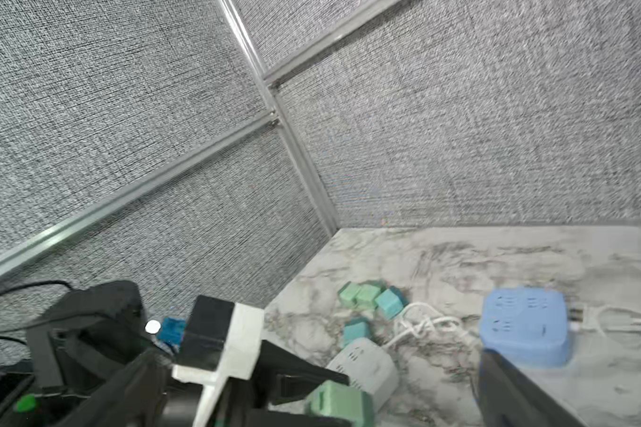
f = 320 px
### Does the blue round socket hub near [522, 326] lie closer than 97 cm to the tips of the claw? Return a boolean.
True

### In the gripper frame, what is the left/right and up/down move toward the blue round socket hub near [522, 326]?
25.8 cm to the right / 24.5 cm down

